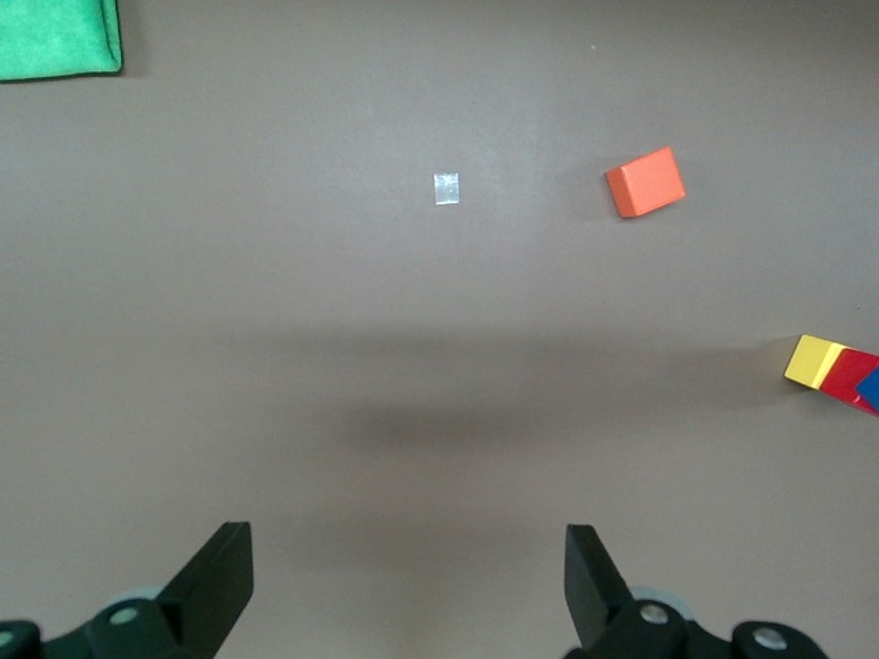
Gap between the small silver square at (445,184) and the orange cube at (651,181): 14 cm
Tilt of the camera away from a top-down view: 10 deg
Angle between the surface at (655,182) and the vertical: 88 deg
